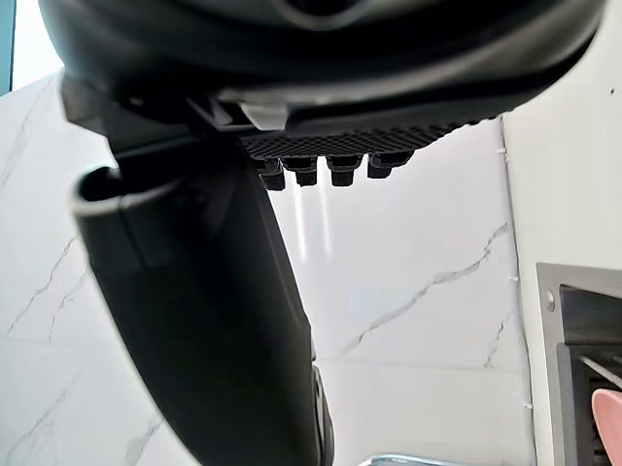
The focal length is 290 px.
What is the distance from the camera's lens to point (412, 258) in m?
0.556

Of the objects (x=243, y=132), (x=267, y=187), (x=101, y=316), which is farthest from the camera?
(x=101, y=316)

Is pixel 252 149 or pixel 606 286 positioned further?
pixel 606 286

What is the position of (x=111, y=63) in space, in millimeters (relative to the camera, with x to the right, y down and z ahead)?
(-31, -26, 43)

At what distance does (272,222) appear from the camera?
0.065 m

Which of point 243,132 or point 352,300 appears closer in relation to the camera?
point 243,132

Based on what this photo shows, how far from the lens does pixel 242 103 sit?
0.052 metres

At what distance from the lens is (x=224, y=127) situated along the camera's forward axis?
55mm

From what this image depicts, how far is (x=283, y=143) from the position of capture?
3.03 inches

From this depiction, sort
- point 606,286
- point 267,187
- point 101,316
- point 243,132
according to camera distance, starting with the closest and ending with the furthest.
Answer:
point 243,132, point 267,187, point 606,286, point 101,316

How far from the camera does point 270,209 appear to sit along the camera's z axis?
66 millimetres

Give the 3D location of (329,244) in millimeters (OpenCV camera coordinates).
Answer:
(28, 13, 610)

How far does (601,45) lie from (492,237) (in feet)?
1.077

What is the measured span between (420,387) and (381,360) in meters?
0.082

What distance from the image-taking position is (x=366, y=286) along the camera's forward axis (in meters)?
0.582

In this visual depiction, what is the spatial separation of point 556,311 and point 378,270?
279mm

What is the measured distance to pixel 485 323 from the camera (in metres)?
0.513

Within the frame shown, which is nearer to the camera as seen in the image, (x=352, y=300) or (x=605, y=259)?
(x=605, y=259)

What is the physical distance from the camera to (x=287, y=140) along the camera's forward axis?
0.075m

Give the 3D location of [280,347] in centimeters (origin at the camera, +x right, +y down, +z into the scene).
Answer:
(-0.8, 2.3, 6.2)

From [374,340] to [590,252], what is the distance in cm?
37.7

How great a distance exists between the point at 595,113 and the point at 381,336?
0.455m

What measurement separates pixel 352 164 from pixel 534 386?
0.560m
